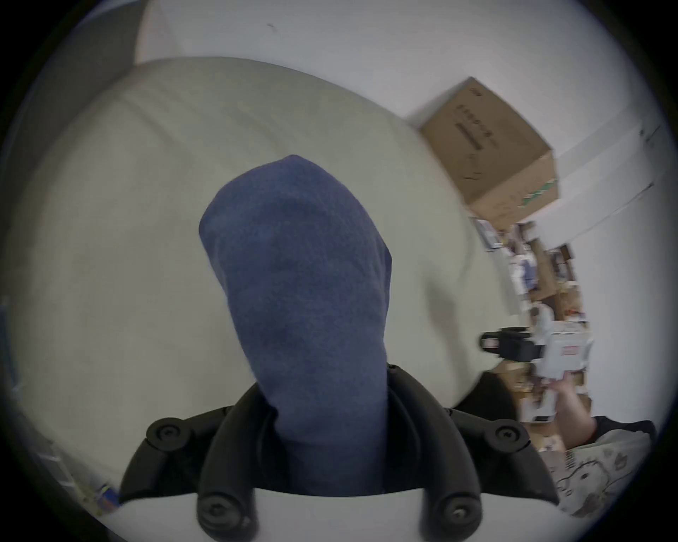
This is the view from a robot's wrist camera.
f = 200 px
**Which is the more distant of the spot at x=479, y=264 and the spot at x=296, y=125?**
The spot at x=479, y=264

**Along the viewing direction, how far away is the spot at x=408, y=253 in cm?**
About 37.2 cm

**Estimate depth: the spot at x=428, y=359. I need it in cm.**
About 30.5 cm

